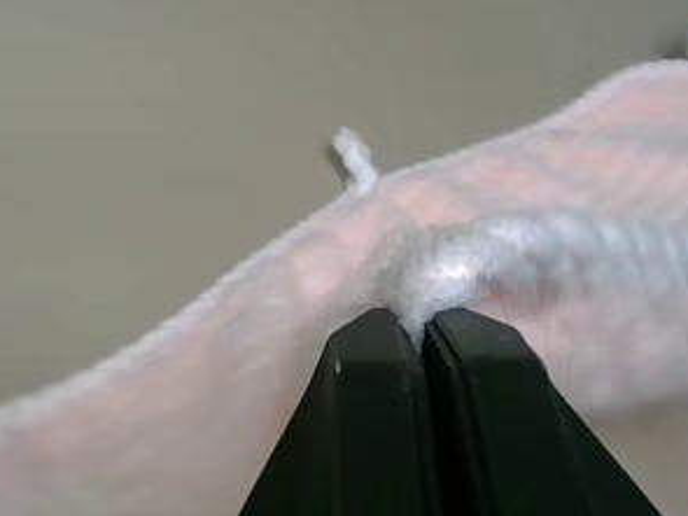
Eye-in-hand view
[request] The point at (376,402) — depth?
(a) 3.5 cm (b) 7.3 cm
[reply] (b)
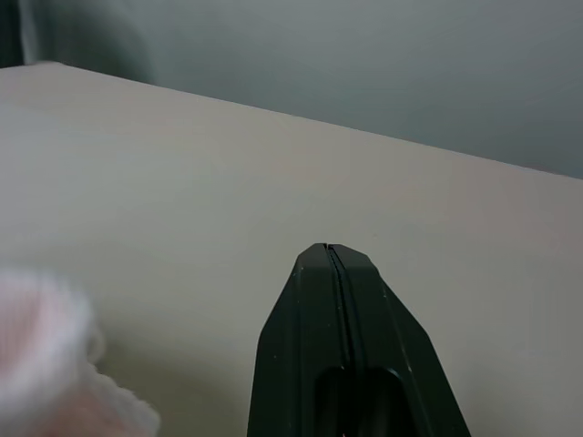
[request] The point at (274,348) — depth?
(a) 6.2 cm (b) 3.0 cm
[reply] (a)
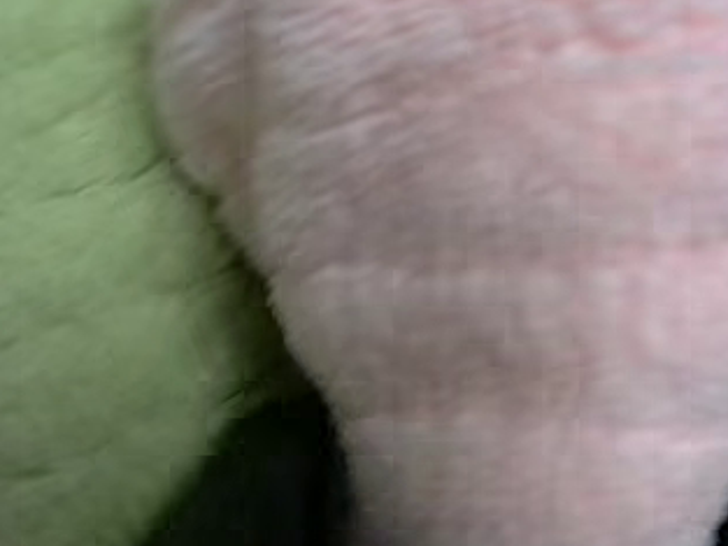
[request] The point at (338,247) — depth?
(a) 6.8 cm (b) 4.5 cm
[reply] (a)
